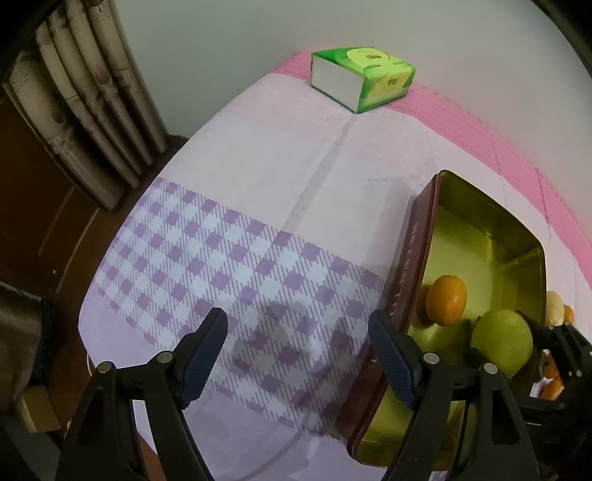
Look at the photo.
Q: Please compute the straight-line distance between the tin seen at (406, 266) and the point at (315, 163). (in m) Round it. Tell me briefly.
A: Best guess: 0.13 metres.
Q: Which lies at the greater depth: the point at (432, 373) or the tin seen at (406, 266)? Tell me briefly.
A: the tin seen at (406, 266)
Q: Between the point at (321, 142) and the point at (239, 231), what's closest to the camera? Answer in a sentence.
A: That's the point at (239, 231).
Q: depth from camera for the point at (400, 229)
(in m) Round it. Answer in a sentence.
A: The camera is 0.19 metres from the point at (400, 229).
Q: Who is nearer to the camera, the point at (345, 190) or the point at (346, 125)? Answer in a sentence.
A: The point at (345, 190) is nearer the lens.
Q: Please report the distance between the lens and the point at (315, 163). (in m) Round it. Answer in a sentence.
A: I'd estimate 0.21 metres.
